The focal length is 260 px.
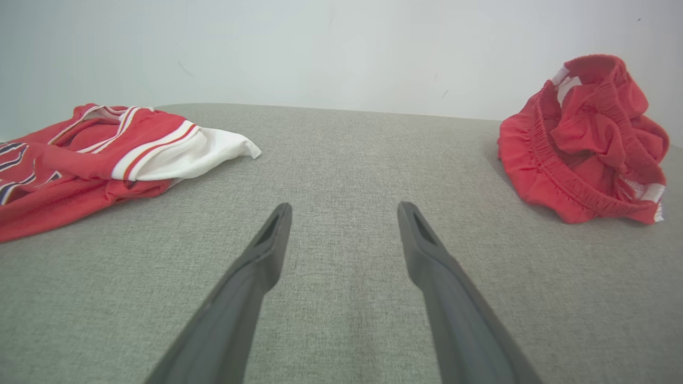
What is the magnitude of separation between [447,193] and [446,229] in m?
0.050

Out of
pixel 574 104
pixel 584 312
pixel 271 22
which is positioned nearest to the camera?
pixel 584 312

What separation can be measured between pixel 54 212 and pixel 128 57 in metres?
0.558

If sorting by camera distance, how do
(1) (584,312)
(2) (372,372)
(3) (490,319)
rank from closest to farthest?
(3) (490,319), (2) (372,372), (1) (584,312)

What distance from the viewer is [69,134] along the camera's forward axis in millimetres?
287

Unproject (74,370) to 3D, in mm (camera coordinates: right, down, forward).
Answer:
(-152, 94, 138)

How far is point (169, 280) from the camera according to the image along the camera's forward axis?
18.0 cm

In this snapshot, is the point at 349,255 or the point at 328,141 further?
the point at 328,141

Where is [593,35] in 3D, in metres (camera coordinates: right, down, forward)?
(0.556, -0.377, 0.538)

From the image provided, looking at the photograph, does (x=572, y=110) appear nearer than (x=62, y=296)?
No

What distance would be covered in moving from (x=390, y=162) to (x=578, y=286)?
0.198m

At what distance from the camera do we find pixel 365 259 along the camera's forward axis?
201mm

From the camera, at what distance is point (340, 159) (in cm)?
30.2

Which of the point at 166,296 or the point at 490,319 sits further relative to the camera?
the point at 166,296

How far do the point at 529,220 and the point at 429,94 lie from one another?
0.473m

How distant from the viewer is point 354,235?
21.7 centimetres

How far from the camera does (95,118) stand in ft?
1.034

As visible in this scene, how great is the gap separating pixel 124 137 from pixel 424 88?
58.6cm

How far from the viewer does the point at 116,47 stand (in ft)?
1.829

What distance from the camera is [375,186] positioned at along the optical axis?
264 mm

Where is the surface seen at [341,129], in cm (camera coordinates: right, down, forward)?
(0.0, -10.6, 36.9)

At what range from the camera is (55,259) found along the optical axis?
0.186 meters

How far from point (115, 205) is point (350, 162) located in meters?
0.230
